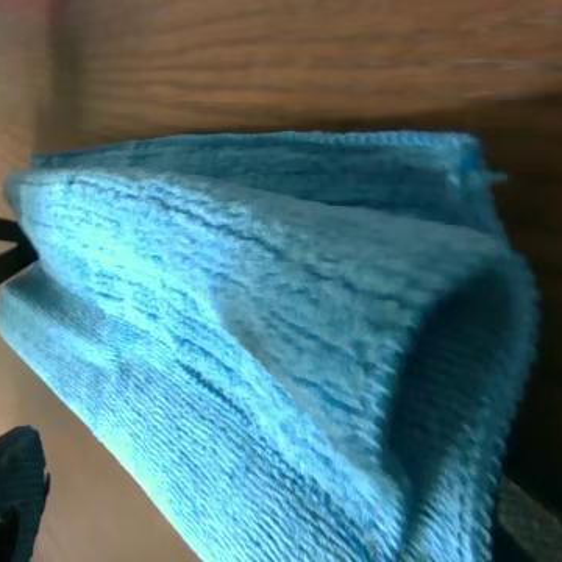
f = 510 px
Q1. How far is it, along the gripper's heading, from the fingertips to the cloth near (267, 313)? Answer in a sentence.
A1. The fingertips would draw level with the cloth after a forward move of 1.3 centimetres.

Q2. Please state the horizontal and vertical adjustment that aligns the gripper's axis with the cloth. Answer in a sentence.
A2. To line the gripper up with the cloth, it should move 0.5 centimetres right and 2.5 centimetres up.

